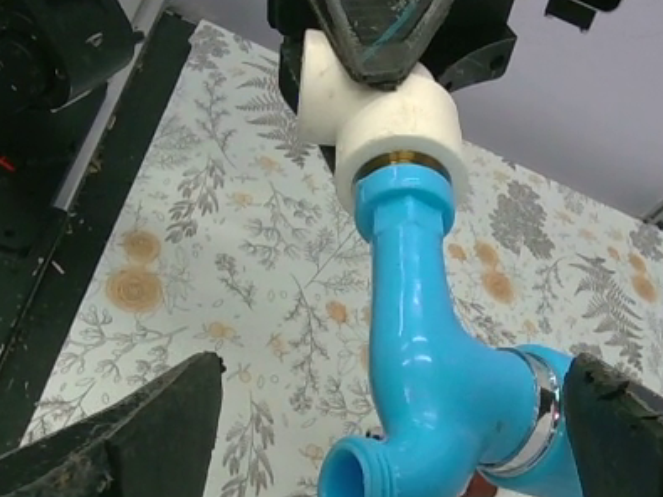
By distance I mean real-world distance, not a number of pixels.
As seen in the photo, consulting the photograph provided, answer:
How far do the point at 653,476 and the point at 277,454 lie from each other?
394 millimetres

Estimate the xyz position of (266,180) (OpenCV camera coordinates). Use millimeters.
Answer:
(-59, -61, 618)

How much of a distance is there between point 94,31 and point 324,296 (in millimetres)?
259

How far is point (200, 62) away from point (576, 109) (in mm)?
465

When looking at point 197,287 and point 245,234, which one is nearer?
point 197,287

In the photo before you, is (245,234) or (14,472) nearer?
(14,472)

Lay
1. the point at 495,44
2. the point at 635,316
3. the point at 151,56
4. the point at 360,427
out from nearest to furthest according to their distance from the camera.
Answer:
the point at 495,44 → the point at 360,427 → the point at 151,56 → the point at 635,316

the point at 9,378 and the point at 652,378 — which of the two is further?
the point at 652,378

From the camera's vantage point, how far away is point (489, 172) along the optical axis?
2.549 feet

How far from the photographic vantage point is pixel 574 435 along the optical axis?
13.2cm

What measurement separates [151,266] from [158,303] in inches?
1.30

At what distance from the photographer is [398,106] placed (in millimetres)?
181

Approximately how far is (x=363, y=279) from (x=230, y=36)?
0.316 metres

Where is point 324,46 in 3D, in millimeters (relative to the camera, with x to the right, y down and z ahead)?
(-2, -59, 199)

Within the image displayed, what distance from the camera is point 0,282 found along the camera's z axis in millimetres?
456

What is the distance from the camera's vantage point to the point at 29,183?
1.643 feet

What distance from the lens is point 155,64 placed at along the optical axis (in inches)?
25.90

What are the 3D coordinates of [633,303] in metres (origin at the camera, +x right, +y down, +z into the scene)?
(0.357, 0.064, 0.742)

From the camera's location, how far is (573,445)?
13.4cm

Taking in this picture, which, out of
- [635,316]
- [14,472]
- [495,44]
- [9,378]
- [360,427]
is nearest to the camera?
[14,472]

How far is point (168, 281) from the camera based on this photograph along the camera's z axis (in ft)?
1.675

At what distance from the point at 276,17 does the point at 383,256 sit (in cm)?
13.0

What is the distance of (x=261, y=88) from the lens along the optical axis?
696mm
